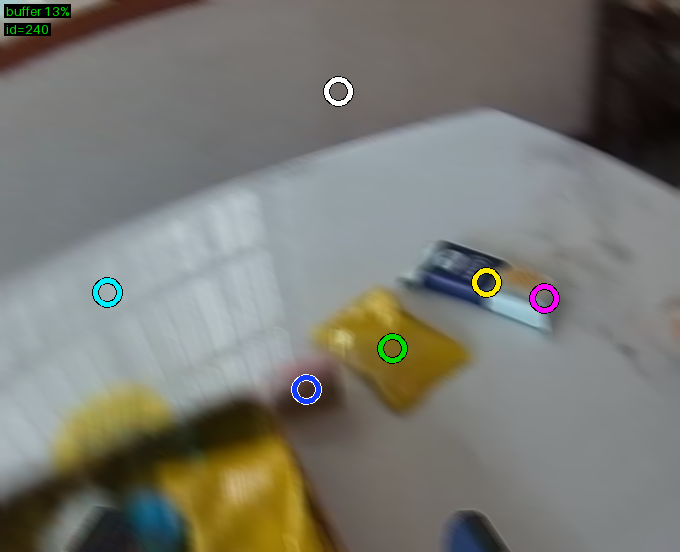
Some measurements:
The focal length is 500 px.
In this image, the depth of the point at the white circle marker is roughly 132 cm.
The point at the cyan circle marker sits 45 cm from the camera.
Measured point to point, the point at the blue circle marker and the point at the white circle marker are 117 cm apart.
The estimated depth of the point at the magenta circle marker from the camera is 36 cm.
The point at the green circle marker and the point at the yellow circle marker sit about 10 cm from each other.
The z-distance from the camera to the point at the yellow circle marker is 38 cm.
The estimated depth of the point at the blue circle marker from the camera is 30 cm.
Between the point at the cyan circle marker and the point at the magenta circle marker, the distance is 39 cm.
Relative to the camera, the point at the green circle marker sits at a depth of 33 cm.
